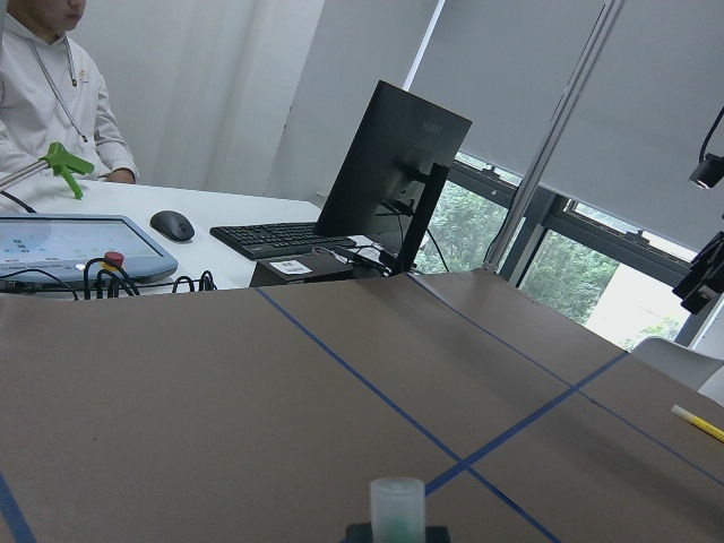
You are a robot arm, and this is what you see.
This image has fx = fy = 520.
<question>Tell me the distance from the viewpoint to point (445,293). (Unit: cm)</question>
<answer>~110.2 centimeters</answer>
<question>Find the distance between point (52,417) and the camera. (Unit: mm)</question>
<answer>~434 millimeters</answer>
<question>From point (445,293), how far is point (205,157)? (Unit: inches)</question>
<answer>~75.6 inches</answer>
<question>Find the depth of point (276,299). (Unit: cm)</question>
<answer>~79.0 centimeters</answer>
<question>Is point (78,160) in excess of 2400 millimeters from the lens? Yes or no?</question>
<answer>no</answer>
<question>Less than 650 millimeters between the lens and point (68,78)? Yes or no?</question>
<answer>no</answer>
